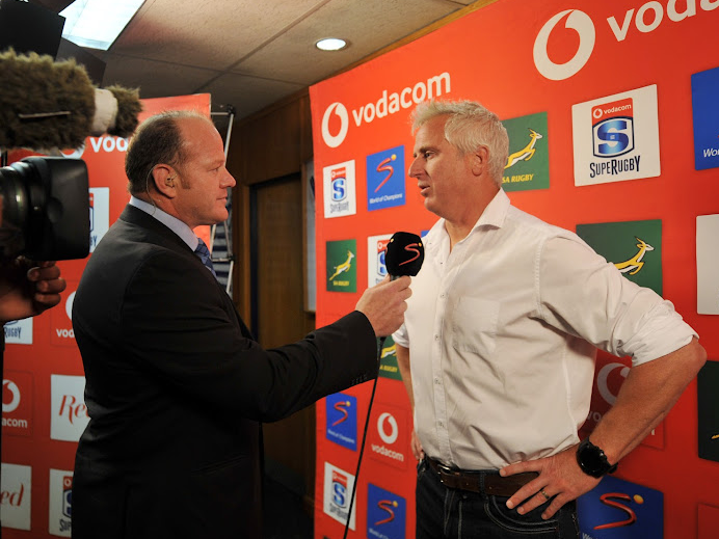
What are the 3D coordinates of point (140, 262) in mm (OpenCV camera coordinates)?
(-433, -14, 1122)

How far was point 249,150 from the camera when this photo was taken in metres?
4.76

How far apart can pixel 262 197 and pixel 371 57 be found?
5.71 feet

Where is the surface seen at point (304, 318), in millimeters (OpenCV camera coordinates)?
(-409, 366, 4234)

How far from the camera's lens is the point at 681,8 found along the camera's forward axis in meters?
1.40

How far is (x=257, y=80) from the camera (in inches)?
152

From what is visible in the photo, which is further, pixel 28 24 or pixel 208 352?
pixel 28 24

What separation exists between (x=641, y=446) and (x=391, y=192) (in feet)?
4.30

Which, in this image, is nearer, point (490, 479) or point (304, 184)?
point (490, 479)

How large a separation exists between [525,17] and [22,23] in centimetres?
182

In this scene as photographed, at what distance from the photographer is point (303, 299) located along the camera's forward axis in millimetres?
4211

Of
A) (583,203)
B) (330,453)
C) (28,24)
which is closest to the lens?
(583,203)

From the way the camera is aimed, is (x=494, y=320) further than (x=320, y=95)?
No

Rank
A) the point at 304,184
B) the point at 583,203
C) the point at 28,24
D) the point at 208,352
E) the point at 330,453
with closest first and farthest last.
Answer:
the point at 208,352 → the point at 583,203 → the point at 28,24 → the point at 330,453 → the point at 304,184

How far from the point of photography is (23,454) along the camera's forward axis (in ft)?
10.2

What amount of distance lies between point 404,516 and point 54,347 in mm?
2045

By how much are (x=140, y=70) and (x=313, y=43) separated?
1193 millimetres

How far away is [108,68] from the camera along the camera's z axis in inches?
140

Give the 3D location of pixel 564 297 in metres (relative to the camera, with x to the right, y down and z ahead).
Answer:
(0.48, 0.07, 1.31)

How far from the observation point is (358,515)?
8.33ft

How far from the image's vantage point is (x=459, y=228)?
1605 mm

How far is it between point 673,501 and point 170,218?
57.3 inches

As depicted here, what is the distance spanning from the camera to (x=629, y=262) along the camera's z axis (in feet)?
5.00
